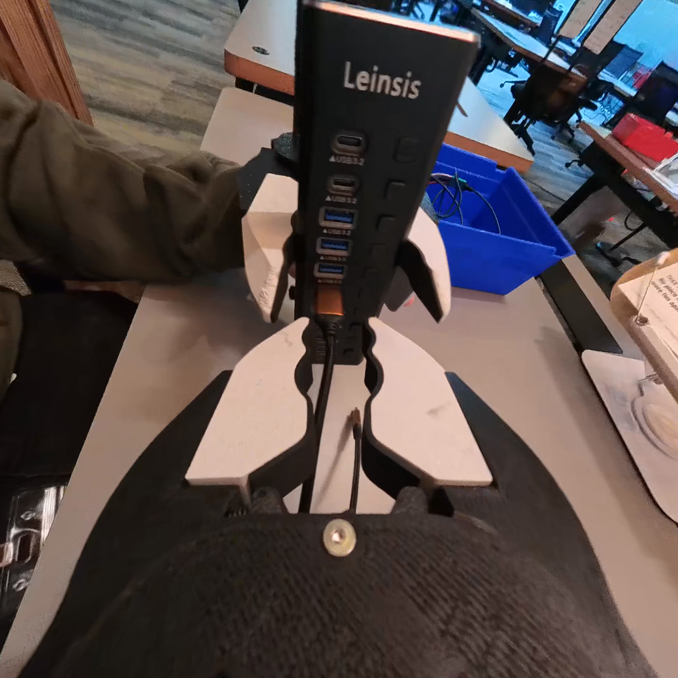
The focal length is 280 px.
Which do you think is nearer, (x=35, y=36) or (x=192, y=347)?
(x=192, y=347)

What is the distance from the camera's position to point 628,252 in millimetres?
2635

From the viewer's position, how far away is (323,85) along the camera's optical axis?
0.086 m

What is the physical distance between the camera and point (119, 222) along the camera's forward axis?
0.783ft

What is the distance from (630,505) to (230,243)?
501mm

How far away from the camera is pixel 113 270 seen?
0.844ft

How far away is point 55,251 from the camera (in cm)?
24.8

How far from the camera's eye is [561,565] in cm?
5.0

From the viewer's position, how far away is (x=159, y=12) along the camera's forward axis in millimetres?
2433

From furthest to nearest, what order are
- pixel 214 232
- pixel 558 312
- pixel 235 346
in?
pixel 558 312, pixel 235 346, pixel 214 232

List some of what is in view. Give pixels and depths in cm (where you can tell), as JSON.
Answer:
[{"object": "blue bin", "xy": [513, 249], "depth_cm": 35.9}, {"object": "olive sleeve", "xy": [121, 205], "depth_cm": 23.3}, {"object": "black hub", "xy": [370, 176], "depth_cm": 10.7}, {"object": "grey table", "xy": [495, 352], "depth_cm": 38.2}, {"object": "black cable", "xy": [325, 385]}]

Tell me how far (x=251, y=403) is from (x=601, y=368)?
54.0 cm

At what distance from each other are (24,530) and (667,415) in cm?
70.6

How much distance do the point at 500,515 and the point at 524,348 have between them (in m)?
0.416

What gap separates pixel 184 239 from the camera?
0.248 m

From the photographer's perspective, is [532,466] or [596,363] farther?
[596,363]

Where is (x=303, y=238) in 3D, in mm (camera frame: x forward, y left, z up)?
(127, 16, 45)

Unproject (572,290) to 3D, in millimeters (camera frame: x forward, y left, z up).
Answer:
(530, -436, 90)
